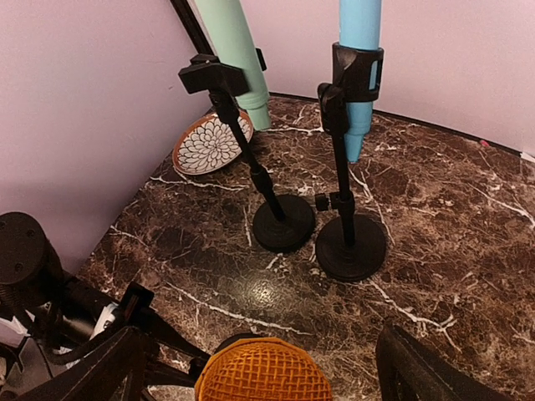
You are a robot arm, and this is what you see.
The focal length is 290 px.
**The distance from the gripper fingertips to the teal microphone at (221,16) is what?
1. 21.8 cm 2. 40.7 cm 3. 11.6 cm**
1

